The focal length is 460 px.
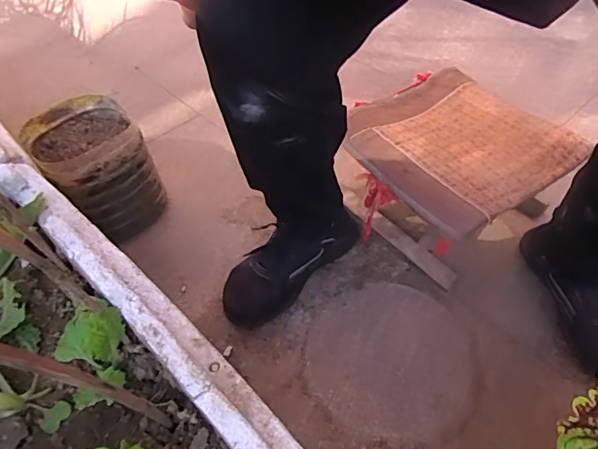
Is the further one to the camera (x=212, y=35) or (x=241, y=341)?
(x=241, y=341)

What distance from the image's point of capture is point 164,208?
0.853m

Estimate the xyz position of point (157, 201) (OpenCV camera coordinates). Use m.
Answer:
(-0.248, -0.040, 0.829)

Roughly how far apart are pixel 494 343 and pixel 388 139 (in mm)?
330

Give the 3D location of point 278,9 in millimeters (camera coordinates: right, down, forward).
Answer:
(-18, -186, 402)

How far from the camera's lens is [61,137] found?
76.7cm

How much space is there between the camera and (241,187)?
89.8 cm

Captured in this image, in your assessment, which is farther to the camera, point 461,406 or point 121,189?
point 121,189

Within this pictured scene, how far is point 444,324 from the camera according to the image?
26.09 inches

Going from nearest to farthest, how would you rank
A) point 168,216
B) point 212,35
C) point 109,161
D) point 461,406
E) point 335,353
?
point 212,35 < point 461,406 < point 335,353 < point 109,161 < point 168,216

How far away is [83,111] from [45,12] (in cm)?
99.7

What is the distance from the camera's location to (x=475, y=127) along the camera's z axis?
0.700m

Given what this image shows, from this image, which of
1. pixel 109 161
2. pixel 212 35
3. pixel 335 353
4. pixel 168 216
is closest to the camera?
pixel 212 35

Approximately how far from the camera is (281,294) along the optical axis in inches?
26.96

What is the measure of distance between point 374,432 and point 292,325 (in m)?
0.187

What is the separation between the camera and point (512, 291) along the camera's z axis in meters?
0.694

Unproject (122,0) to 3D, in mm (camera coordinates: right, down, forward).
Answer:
(-552, -702, 1481)

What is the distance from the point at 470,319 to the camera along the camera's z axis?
664mm

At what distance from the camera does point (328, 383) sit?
2.039 feet

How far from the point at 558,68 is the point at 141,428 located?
1160mm

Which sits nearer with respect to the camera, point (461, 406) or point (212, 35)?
point (212, 35)

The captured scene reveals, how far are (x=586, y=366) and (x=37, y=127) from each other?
0.873 m

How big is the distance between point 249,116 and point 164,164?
1.792 ft
